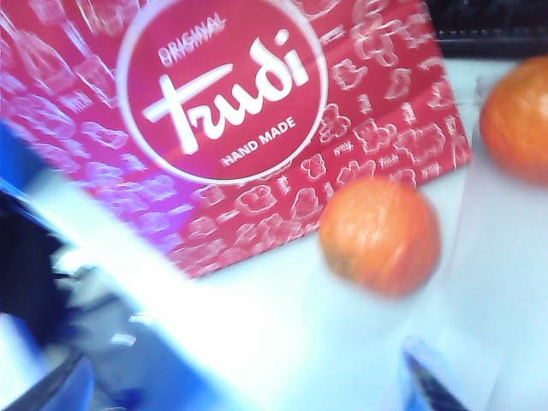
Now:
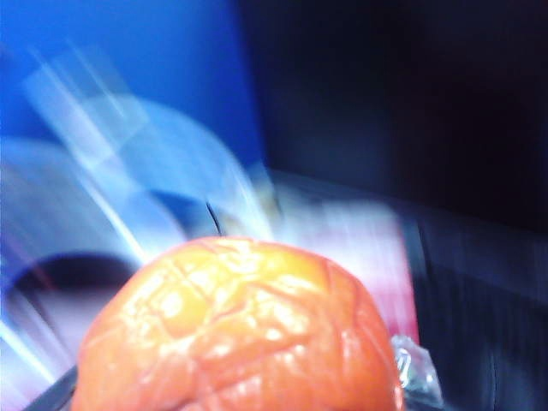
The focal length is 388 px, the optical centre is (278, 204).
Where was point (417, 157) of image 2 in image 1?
out of view
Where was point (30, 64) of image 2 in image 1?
out of view
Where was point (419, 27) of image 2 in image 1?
out of view
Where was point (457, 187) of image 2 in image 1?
out of view
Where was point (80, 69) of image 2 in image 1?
out of view
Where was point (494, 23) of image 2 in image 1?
out of view
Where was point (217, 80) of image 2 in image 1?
out of view
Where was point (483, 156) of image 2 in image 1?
out of view
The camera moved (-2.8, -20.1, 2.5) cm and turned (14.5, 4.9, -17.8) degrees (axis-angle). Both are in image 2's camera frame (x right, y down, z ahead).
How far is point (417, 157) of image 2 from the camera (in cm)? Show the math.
In image 1: out of view, so can't triangulate
Estimated depth ≈ 35.0 cm
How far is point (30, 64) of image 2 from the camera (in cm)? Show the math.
In image 1: out of view, so can't triangulate
Estimated depth ≈ 49.0 cm
